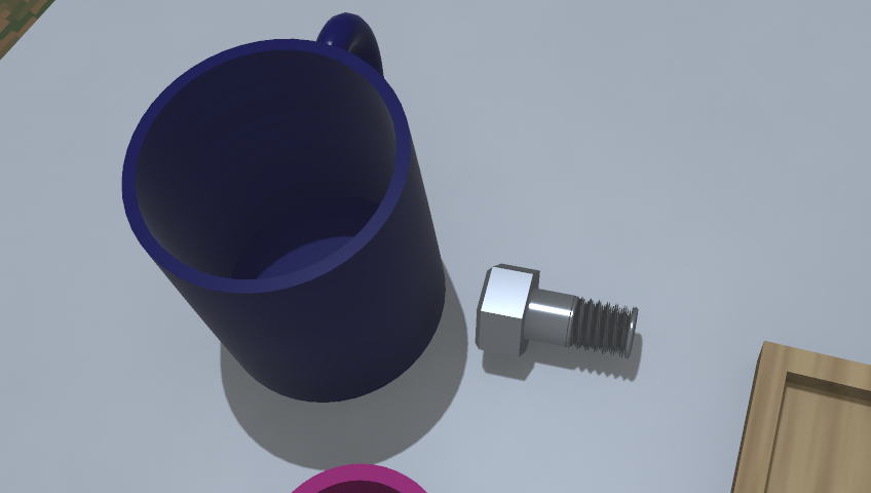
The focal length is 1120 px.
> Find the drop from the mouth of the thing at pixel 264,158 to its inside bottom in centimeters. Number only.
7.9
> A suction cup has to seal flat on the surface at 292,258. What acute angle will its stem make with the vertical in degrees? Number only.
0
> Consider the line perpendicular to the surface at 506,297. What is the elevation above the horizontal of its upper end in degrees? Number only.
90
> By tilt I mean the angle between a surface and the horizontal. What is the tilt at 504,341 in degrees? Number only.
60
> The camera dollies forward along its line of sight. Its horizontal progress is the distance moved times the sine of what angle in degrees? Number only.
28
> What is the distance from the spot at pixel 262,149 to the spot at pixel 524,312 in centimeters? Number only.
9.3
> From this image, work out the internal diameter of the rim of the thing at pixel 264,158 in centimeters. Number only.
6.8
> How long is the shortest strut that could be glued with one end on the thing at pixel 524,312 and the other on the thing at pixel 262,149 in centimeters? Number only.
1.4
